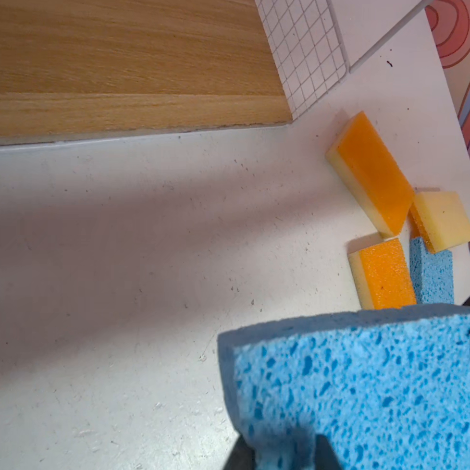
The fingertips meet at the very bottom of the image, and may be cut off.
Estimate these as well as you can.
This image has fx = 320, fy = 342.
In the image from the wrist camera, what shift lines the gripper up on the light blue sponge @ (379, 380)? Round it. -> 3 centimeters to the right, then 1 centimeter up
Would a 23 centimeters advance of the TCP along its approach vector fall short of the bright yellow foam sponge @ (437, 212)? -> yes
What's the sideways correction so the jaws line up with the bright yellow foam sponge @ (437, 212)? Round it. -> 19 centimeters to the right
